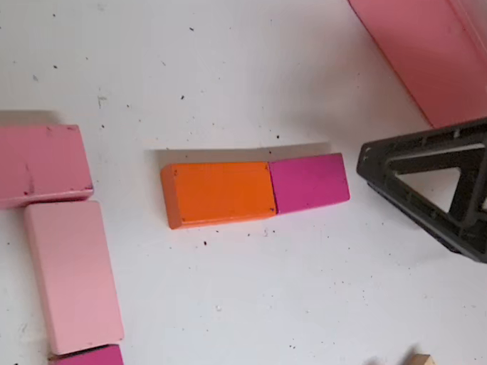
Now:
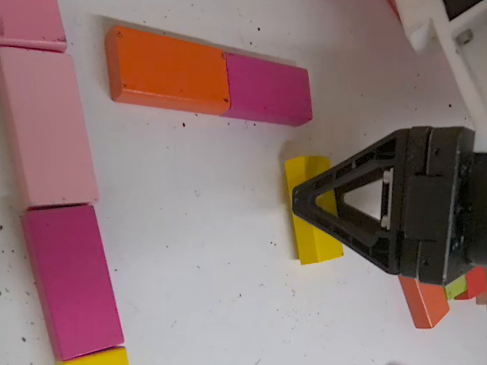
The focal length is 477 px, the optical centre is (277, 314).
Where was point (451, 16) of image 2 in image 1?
moved
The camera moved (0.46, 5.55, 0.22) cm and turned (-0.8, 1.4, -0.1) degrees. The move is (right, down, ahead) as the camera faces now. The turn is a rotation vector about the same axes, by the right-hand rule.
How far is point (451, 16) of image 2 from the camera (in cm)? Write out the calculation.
Match in image 1: it moved, so can't triangulate
Depth ≈ 22.8 cm
